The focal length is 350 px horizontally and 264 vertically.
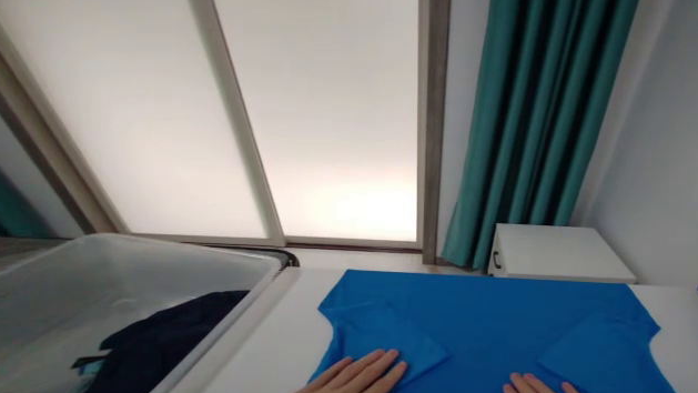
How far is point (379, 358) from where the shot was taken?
0.42 metres

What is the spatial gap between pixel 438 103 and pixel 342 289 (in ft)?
3.39

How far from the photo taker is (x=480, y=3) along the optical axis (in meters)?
1.01

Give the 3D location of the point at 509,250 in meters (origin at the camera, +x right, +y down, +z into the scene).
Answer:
(0.571, 0.257, 1.135)

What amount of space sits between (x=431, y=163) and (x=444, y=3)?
2.314 feet

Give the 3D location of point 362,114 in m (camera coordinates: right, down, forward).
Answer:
(0.075, -0.452, 1.543)

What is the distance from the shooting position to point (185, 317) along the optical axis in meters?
0.65

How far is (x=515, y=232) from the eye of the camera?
4.092ft

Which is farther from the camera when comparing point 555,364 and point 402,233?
point 402,233

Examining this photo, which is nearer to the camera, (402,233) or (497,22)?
(497,22)

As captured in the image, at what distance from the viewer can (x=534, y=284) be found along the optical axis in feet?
1.75

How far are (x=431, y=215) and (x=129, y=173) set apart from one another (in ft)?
5.10

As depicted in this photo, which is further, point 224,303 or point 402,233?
point 402,233

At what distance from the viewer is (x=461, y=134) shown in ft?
4.14

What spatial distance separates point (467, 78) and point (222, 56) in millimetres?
963

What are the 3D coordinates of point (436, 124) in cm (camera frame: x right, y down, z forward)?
(34.4, -37.2, 134.7)

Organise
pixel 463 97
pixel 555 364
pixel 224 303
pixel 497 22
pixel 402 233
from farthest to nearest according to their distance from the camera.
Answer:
pixel 402 233 > pixel 463 97 > pixel 497 22 > pixel 224 303 > pixel 555 364

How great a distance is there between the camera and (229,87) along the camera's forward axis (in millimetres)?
1677

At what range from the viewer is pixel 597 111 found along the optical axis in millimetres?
1008

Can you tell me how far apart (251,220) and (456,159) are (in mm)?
1295

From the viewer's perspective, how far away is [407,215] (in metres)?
1.84

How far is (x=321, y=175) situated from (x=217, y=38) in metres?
0.76

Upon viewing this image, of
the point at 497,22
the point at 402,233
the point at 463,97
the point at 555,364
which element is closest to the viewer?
the point at 555,364
